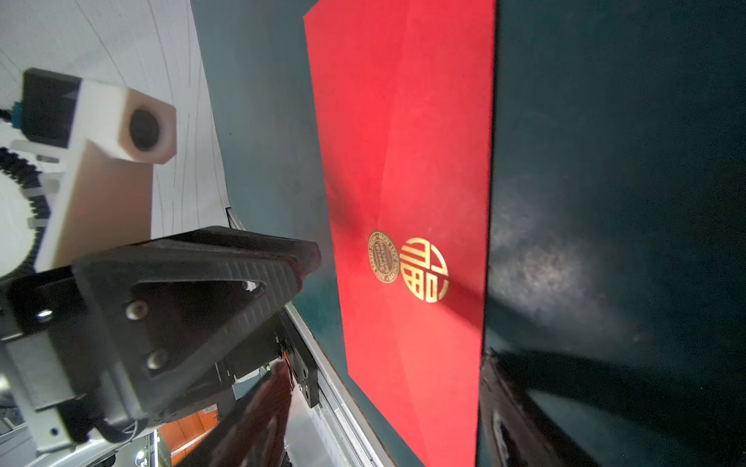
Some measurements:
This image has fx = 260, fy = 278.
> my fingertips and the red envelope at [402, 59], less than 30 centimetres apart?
yes
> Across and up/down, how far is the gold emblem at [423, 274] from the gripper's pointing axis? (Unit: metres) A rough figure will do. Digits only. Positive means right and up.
(0.02, 0.02)
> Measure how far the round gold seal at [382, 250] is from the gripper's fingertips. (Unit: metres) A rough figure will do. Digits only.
0.05
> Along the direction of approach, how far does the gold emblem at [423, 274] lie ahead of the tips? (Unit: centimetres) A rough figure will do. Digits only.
3
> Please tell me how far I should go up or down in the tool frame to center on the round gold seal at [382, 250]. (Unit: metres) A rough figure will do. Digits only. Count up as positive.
0.02
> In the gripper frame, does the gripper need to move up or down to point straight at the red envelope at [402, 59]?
up
